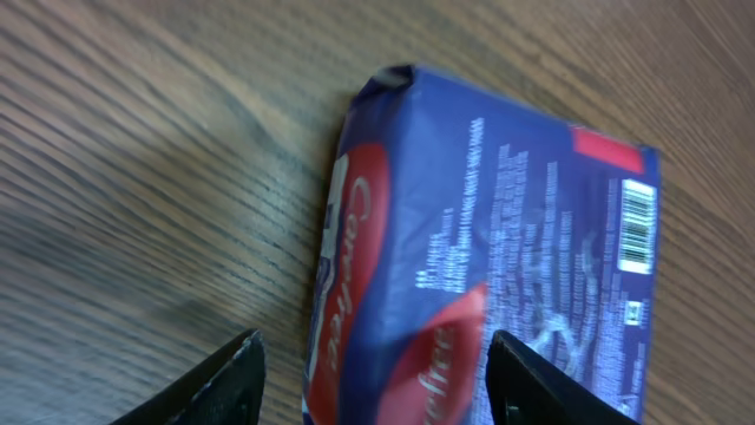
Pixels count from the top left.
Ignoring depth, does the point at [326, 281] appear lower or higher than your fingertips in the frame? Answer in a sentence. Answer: In the frame, the point at [326, 281] appears higher than the fingertips.
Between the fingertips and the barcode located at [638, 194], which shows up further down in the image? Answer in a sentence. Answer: In the image, the fingertips appear further down.
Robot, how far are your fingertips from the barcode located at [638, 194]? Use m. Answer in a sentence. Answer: The separation between the fingertips and the barcode located at [638, 194] measures 0.109 m.
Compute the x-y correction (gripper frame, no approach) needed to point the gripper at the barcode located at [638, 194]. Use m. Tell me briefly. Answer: Shift 0.093 m to the right and 0.021 m up.
